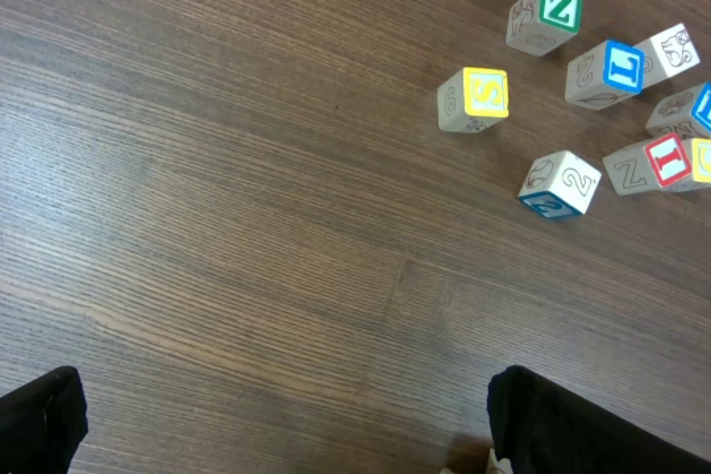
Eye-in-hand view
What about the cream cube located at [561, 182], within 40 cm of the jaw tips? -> yes
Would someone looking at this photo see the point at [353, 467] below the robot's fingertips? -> yes
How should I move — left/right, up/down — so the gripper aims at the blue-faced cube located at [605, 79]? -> right: 19.9 cm, up: 4.4 cm
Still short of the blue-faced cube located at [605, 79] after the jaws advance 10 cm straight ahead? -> yes
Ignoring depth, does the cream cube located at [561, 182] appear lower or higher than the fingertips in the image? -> higher
